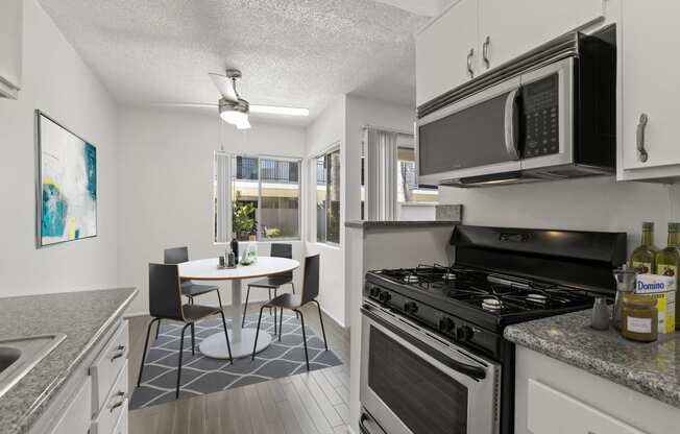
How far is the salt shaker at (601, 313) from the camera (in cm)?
95.0
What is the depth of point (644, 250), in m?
1.094
